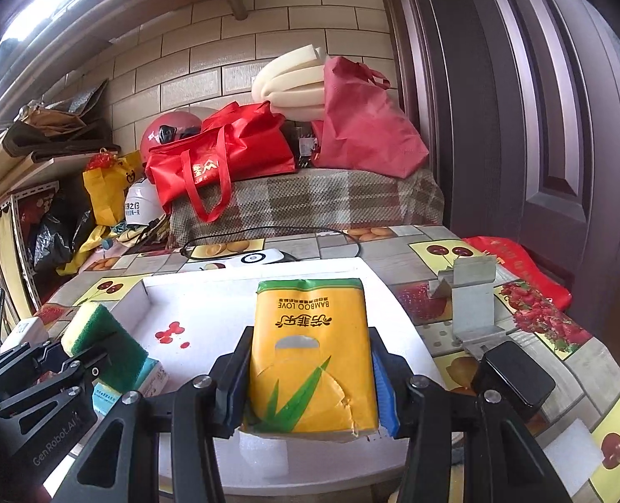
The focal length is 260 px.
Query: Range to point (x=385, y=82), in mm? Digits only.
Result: 725
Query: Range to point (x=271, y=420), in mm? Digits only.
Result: 75
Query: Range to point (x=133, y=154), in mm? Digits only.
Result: 757
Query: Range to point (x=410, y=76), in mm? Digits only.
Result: 622
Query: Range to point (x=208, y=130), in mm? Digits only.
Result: 556
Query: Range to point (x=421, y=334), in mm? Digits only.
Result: 233
